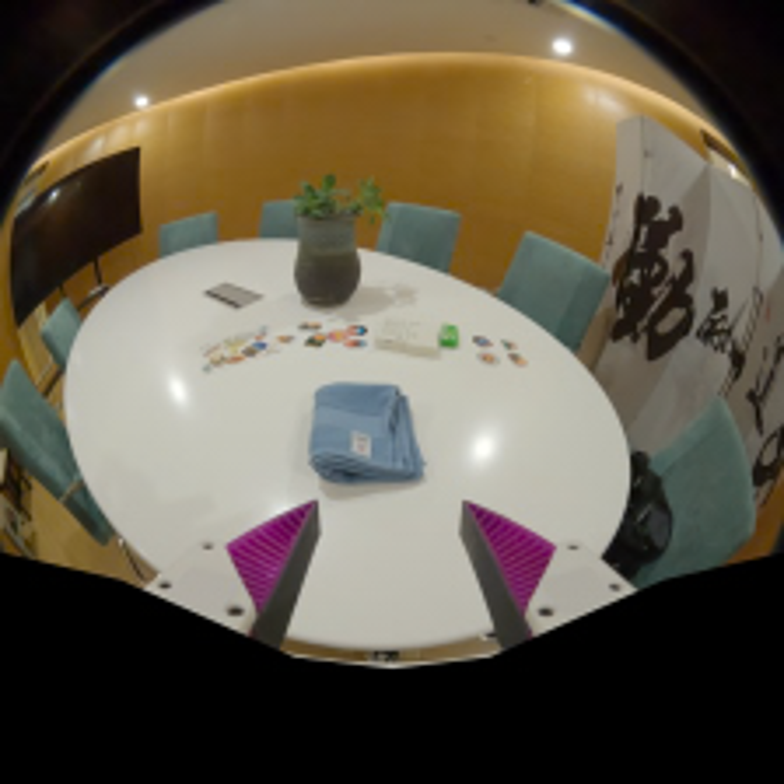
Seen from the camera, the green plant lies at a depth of 71cm.
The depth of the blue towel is 48cm.
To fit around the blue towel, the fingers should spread 16cm.
